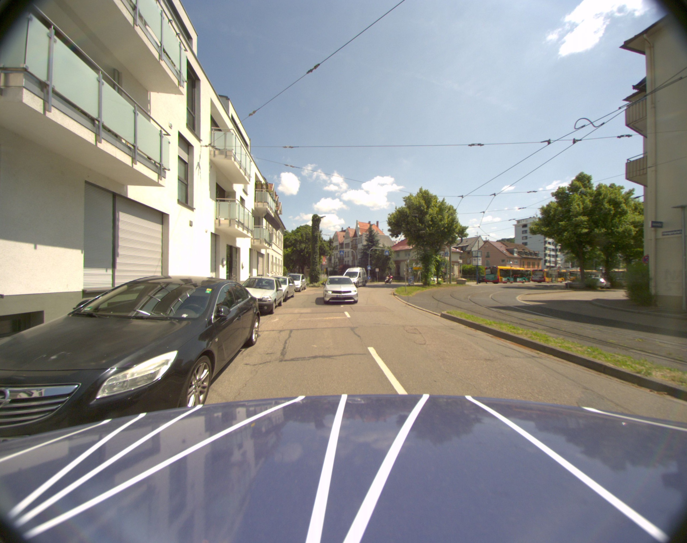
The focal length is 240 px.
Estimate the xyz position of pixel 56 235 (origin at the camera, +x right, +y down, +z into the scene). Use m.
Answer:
(-5.52, -0.73, 4.61)

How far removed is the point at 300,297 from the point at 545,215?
3447 centimetres

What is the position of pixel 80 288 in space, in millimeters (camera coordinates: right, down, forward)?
(-5693, 298, 5191)

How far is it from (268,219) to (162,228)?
12655 mm

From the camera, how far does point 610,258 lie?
34494 millimetres

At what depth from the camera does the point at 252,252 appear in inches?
727

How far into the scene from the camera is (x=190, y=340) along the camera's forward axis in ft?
9.21

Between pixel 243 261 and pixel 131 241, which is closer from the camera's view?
pixel 131 241

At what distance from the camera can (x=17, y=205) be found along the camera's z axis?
401 cm

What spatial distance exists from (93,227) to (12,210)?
5.49 ft

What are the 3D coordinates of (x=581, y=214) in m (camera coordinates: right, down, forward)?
(26.73, -6.78, 27.26)

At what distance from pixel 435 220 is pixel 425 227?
151cm

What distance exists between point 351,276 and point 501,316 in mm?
19130

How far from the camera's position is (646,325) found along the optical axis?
8674 millimetres

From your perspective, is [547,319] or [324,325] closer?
[324,325]

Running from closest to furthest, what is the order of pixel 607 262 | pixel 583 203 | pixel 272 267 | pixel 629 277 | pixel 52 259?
pixel 52 259 → pixel 629 277 → pixel 272 267 → pixel 583 203 → pixel 607 262

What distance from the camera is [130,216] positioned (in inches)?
263

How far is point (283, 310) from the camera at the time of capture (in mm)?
11467

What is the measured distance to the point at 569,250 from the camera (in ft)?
102

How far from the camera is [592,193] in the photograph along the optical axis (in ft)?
93.3

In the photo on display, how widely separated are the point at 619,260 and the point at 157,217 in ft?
204

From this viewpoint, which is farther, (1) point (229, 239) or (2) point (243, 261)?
(2) point (243, 261)

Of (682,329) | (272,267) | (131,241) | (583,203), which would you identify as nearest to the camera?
(131,241)
